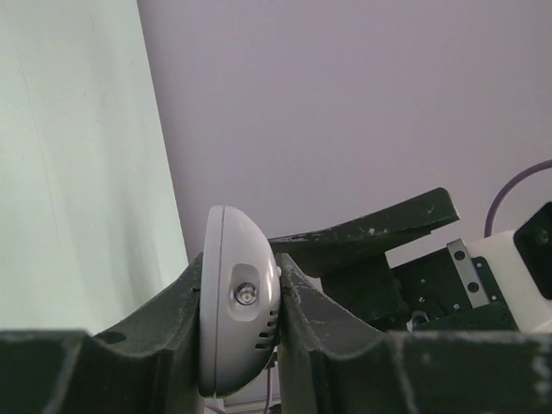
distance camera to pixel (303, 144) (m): 0.814
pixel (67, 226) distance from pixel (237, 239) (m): 0.332
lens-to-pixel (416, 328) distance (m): 0.243
